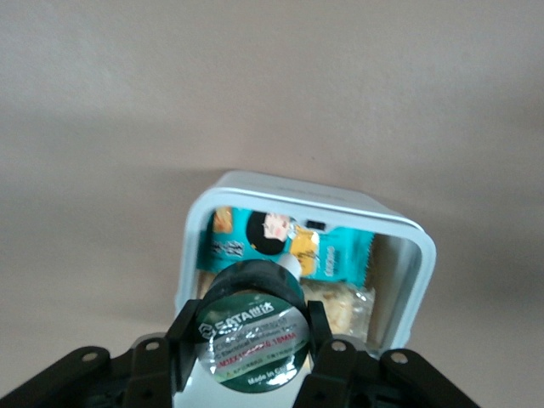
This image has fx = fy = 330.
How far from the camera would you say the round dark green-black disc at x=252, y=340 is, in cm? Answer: 13.8 cm.
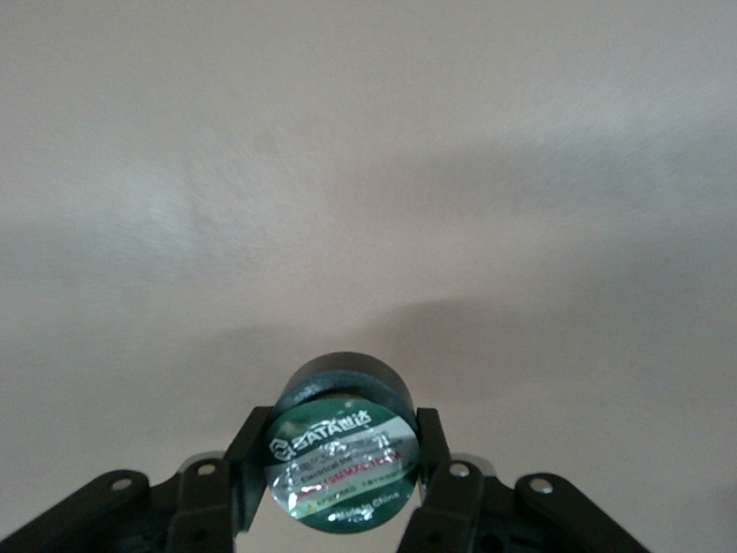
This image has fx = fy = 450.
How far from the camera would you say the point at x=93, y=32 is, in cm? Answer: 20.4 cm.
